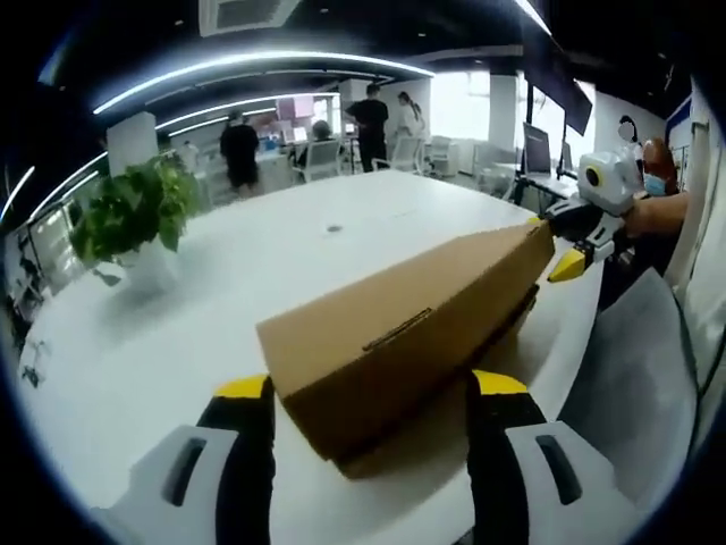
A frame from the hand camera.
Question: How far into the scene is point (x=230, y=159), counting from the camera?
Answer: Maybe 84.4 in.

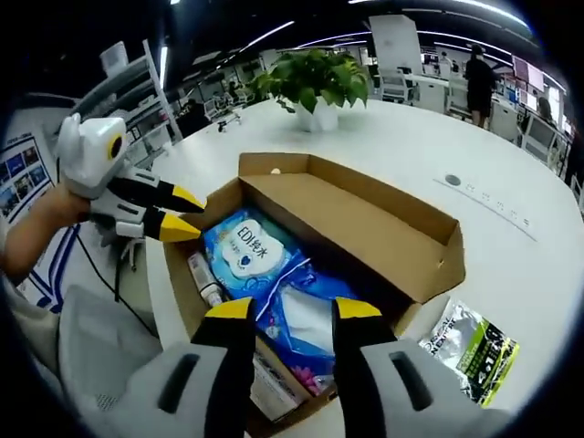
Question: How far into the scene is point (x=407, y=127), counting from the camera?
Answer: Maybe 20.4 in.

